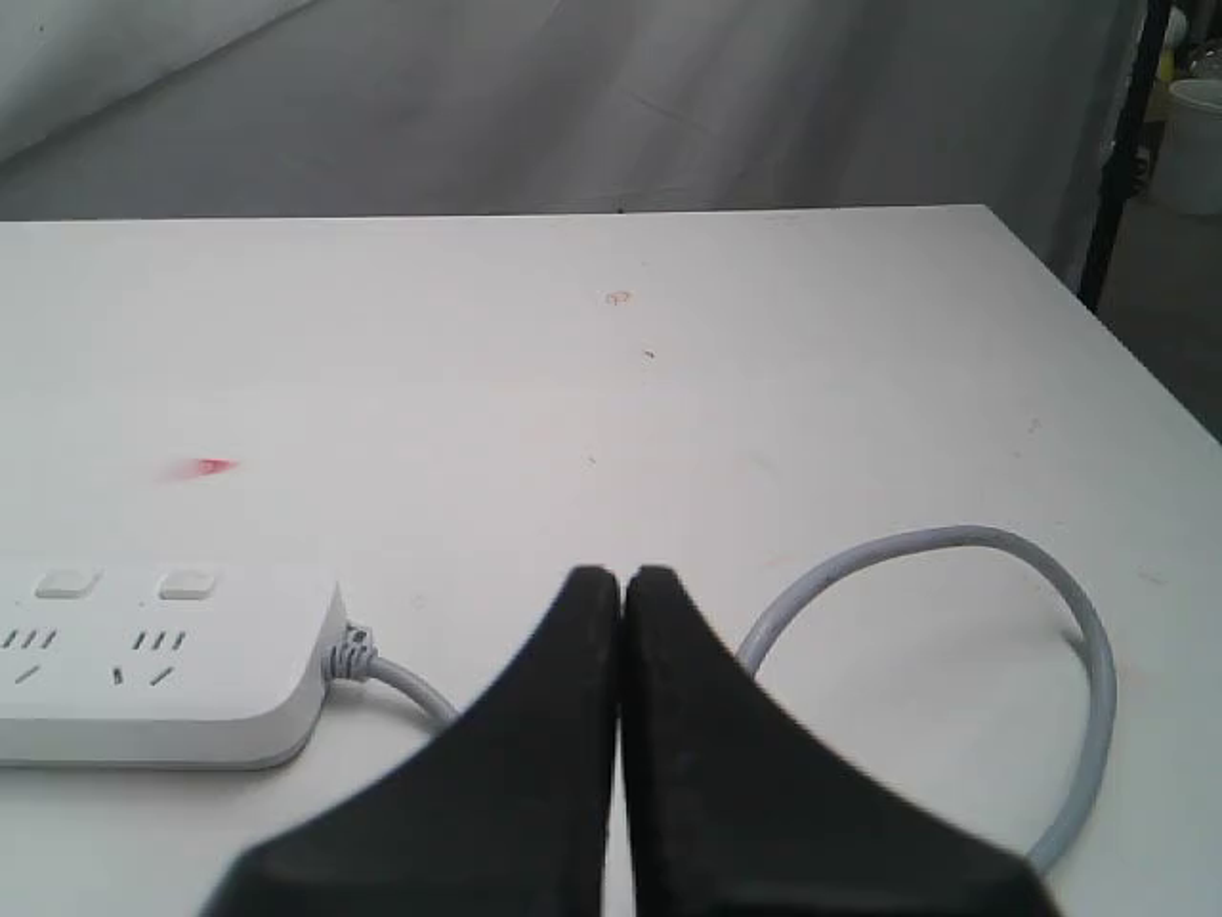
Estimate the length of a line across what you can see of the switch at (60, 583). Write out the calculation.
Actual span ≈ 1.9 cm
Edge pixels: (39, 583), (94, 583)
Span in pixels = 94 - 39 = 55 px
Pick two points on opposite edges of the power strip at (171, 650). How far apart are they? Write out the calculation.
Actual span ≈ 7.1 cm
Edge pixels: (170, 767), (173, 564)
Span in pixels = √((173 - 170)² + (767 - 564)²) = 203 px
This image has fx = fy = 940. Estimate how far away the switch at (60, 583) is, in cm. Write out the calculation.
Distance = focal length · actual span / span in pixels = 940 · 1.9 / 55 = 32.5 cm
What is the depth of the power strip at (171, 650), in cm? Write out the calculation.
Distance = focal length · actual span / span in pixels = 940 · 7.1 / 203 = 32.9 cm
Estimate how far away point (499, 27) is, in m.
0.880
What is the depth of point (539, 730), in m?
0.076
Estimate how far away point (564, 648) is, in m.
0.092
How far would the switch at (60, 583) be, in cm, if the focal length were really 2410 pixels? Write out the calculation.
Distance = focal length · actual span / span in pixels = 2410 · 1.9 / 55 = 83.3 cm
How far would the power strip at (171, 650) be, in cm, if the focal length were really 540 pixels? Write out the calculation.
Distance = focal length · actual span / span in pixels = 540 · 7.1 / 203 = 18.9 cm
